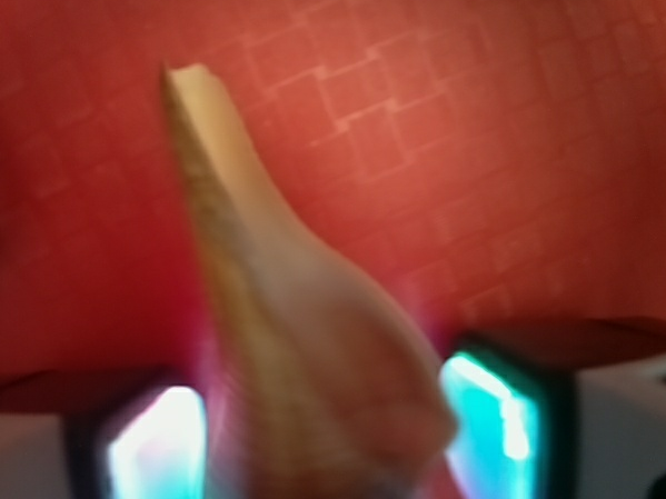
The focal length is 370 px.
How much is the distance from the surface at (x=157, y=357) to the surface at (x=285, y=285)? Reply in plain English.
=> That's roughly 0.024 m.
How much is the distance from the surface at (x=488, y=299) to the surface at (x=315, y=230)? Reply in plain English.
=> That's roughly 0.032 m.
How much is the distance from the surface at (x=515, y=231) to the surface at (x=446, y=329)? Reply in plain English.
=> That's roughly 0.020 m.
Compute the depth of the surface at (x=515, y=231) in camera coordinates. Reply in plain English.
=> Maybe 0.062 m.
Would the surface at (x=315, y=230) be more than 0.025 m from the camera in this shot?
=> yes
